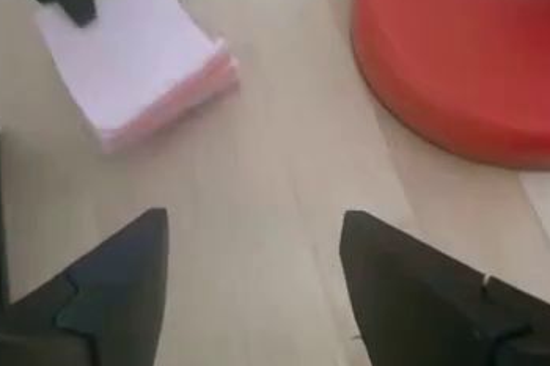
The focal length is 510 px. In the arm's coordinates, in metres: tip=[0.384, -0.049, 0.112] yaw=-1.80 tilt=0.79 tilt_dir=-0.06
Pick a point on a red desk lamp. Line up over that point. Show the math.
Red desk lamp: at (528, 8)
Where the gripper would land: (276, 312)
Gap right in the image ≈ 0.114 m
Gap up in the image ≈ 0.116 m
Image right, in the arm's axes = (cos(yaw), sin(yaw)) = (cos(-1.80), sin(-1.80)) = (-0.227, -0.974)
Image up, in the arm's axes = (-sin(yaw), cos(yaw)) = (0.974, -0.227)
Move = gap right × image right + gap up × image up = 0.114 × (-0.227, -0.974) + 0.116 × (0.974, -0.227) = (0.087, -0.137) m
Goal = tip + move = (0.384, -0.049) + (0.087, -0.137) = (0.471, -0.186) m
Length of the move = √(0.087² + (-0.137)²) = 0.162 m
Already lined up (within 0.02 m)? 0.162 ≥ 0.02, so no
